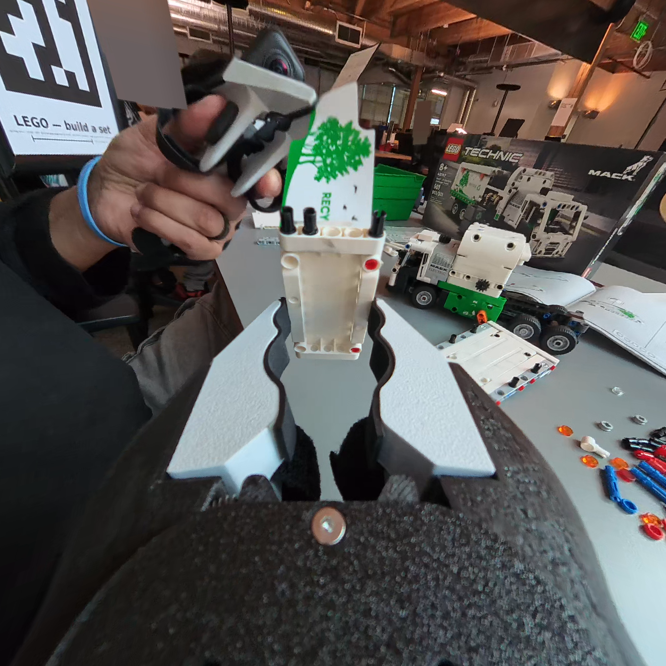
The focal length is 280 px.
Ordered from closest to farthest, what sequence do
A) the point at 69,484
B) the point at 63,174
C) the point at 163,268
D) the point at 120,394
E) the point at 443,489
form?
the point at 443,489 < the point at 69,484 < the point at 120,394 < the point at 63,174 < the point at 163,268

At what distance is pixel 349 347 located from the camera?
0.152 meters

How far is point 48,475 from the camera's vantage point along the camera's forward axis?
153 mm

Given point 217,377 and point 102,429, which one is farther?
point 102,429

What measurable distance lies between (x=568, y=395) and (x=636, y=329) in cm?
18.5

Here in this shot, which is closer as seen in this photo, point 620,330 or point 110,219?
point 110,219

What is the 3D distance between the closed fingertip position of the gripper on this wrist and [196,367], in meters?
0.291

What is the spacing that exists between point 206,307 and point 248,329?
14.21 inches

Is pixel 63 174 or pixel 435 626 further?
pixel 63 174

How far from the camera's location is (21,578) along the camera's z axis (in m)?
0.128

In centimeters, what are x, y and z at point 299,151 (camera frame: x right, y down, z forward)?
(-1.5, -8.2, 12.6)

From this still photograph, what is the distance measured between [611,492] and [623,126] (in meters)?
7.847

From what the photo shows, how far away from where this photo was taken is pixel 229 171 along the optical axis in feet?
0.637

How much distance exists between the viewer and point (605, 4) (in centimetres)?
440.1

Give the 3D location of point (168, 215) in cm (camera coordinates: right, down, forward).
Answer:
(-11.2, -8.0, 19.1)

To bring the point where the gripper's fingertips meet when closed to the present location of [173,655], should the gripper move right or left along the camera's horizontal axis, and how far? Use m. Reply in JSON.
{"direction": "left", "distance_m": 0.020}

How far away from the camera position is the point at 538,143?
46.7cm

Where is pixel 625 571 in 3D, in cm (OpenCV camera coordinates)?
(15.0, 12.2, 14.3)

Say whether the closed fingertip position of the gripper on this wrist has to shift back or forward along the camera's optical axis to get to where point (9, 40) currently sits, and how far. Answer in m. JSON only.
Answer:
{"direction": "forward", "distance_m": 0.183}

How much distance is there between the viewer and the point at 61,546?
146mm

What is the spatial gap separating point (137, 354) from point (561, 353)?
52.0 cm

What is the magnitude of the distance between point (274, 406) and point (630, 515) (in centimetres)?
23.1

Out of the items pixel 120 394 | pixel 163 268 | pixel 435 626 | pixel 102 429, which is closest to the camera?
pixel 435 626

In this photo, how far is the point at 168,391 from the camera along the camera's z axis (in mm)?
351

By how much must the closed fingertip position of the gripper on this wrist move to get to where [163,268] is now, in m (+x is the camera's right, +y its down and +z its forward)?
(-0.843, -0.306, 1.236)

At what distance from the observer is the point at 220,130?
15.3cm

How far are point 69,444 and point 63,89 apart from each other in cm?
52.8
